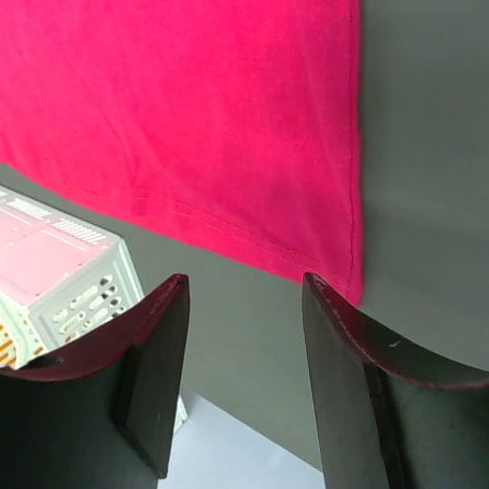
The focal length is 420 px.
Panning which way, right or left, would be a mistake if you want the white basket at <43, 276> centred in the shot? right
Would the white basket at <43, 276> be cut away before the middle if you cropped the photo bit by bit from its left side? yes
